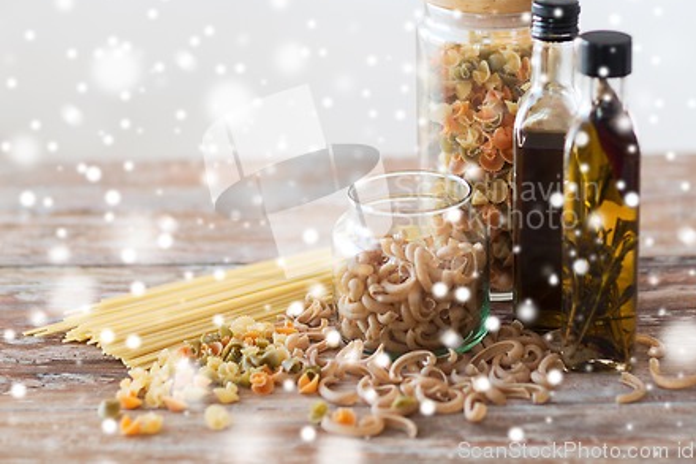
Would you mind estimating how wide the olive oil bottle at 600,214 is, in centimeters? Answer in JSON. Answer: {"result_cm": 5.0}
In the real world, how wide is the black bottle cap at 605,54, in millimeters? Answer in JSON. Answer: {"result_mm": 35}
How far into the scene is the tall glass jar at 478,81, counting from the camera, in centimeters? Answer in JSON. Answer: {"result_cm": 137.2}
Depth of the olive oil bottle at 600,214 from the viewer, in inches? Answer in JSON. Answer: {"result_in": 50.7}
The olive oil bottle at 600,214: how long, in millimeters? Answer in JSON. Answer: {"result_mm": 234}
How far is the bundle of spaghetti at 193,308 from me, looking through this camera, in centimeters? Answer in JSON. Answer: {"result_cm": 142.7}
